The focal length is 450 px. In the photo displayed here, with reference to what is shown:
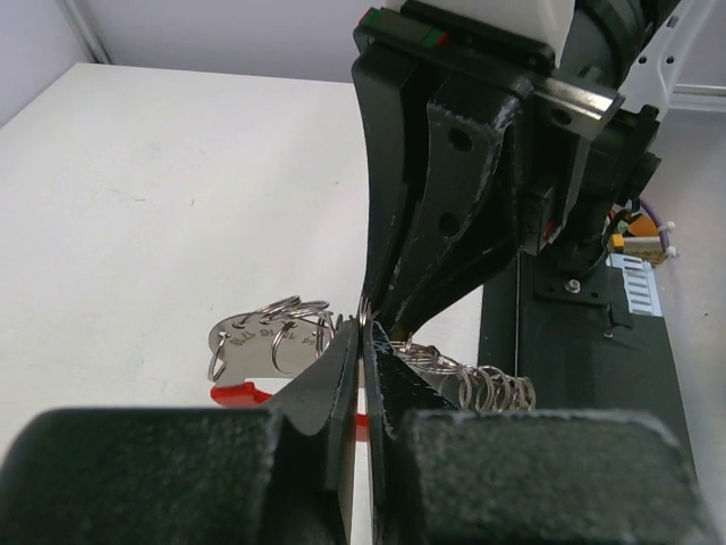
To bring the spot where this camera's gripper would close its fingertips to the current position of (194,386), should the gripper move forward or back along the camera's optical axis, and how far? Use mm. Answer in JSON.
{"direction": "forward", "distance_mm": 239}

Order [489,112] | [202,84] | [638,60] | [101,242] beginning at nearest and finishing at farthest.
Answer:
[489,112] < [638,60] < [101,242] < [202,84]

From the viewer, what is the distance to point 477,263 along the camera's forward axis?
7.48 inches

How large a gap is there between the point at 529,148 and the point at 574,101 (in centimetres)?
2.3

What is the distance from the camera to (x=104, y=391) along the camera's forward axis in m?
0.389

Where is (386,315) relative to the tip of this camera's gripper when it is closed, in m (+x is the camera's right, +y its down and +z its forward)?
(0.010, -0.003, 0.030)

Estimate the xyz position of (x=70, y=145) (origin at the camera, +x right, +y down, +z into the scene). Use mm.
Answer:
(-405, -183, 604)

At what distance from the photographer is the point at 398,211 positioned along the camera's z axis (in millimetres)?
159

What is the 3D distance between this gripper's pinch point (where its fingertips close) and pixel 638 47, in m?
0.139

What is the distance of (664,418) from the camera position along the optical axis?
0.352 m

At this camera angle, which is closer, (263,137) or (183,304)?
(183,304)

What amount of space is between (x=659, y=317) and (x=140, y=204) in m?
0.568

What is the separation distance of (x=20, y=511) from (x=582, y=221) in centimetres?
46.4

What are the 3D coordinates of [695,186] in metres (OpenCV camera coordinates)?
(0.383, -0.108, 0.511)

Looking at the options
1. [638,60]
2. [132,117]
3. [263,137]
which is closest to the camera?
[638,60]

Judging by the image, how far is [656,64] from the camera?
0.335 m

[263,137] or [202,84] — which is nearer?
[263,137]

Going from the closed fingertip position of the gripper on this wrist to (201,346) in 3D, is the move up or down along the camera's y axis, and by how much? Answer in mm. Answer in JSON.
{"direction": "down", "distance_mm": 45}

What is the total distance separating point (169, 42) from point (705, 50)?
0.794 metres

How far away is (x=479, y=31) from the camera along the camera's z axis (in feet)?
0.391

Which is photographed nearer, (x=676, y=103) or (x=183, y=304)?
(x=183, y=304)

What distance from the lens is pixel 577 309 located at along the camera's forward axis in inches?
16.40

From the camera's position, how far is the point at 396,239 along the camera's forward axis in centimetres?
16.5

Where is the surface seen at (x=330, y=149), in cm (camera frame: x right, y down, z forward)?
(-4.6, -16.8, 57.6)

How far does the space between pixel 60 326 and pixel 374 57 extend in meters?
0.440

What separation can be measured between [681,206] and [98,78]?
844mm

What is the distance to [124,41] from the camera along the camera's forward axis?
0.751 metres
